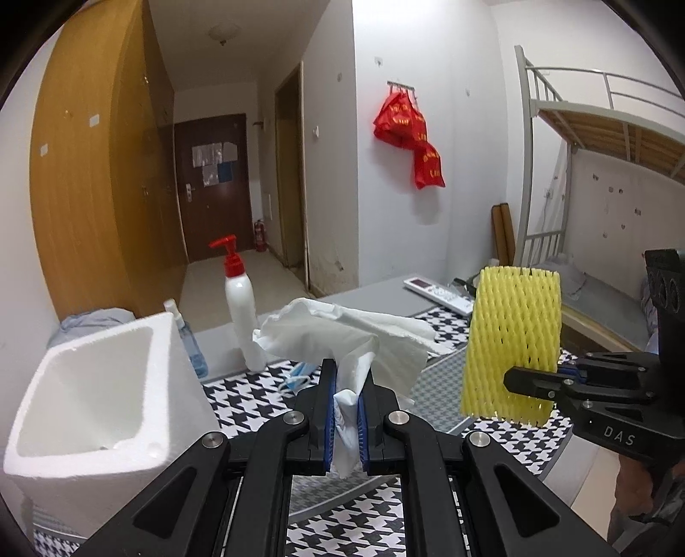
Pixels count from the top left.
**Question:** 0.07 m — is the sleeve at pixel (x=514, y=334) closer than that to the camera? Write 1 for yes and 0 for no.
**Answer:** 0

**Question:** 0.18 m — is the crumpled white tissue at pixel (x=343, y=330) closer than that to the camera? Write 1 for yes and 0 for no.
**Answer:** 1

**Question:** 0.7 m — is the blue face mask at pixel (x=300, y=377) closer than that to the camera? Write 1 for yes and 0 for no.
**Answer:** 1

**Question:** 0.6 m — is the pump bottle at pixel (x=240, y=296) closer than that to the camera? Write 1 for yes and 0 for no.
**Answer:** 1

**Question:** 0.2 m — is the small blue bottle at pixel (x=193, y=347) closer than that to the camera? Write 1 for yes and 0 for no.
**Answer:** 0

**Question:** 1 m — is the spot at pixel (x=455, y=273) closer than that to the camera? Write 1 for yes and 0 for no.
**Answer:** 0

